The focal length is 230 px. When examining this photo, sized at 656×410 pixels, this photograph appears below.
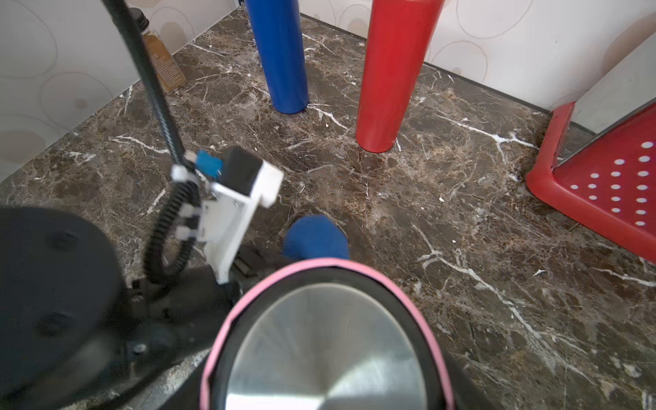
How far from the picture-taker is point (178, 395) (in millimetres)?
63

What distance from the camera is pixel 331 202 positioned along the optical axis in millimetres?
324

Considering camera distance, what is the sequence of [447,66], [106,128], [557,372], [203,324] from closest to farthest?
[203,324], [557,372], [106,128], [447,66]

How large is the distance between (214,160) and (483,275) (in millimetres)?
317

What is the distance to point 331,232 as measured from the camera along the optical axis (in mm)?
233

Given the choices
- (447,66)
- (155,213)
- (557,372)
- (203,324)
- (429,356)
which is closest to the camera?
(429,356)

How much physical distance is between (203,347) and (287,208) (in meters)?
0.19

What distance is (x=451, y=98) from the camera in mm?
405

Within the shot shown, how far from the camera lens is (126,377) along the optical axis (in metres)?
0.13

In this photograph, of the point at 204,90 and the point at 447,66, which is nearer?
the point at 204,90

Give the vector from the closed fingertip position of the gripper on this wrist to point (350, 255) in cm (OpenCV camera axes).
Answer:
(3.0, 1.1, 19.8)

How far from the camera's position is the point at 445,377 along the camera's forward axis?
2.62 inches

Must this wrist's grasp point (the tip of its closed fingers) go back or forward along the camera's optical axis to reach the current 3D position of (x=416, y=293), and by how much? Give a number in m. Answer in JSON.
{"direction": "forward", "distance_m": 0.179}

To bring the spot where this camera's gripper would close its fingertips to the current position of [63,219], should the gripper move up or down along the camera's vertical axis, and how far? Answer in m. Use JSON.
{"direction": "up", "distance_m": 0.045}

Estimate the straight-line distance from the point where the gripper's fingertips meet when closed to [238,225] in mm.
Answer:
105

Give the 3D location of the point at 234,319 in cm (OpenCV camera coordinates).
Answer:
(-2.9, 3.4, 7.2)

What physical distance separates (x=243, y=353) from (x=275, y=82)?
13.85 inches

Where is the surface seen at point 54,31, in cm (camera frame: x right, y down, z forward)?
(-44.0, -25.8, 37.0)

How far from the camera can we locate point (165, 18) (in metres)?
0.49

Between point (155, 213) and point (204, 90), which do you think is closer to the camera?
point (155, 213)

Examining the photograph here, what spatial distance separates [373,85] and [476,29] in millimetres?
291

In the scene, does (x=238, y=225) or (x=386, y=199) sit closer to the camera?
(x=238, y=225)

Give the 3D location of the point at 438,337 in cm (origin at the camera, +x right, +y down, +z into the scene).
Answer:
(12.4, 13.8, 25.5)

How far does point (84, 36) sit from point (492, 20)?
69.9 cm

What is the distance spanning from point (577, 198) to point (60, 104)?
2.666 feet

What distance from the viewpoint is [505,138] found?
0.37m

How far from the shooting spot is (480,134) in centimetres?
37.1
